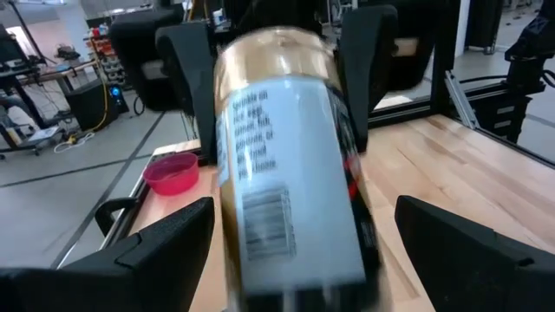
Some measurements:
How much jaw opening does the white label @ column 299, row 247 require? Reply in plain English. Just about 36 mm.
Measure the white label @ column 299, row 247 for me, longest side. Reply in plain English. It's 68 mm long.
How far does the camera sit from the white label @ column 299, row 247? Reply in plain English. About 82 mm from the camera.
Could you tell me how far apart the cylindrical food can @ column 303, row 263 and the white label @ column 299, row 247 really are? Reply in plain English. 5 mm or so.
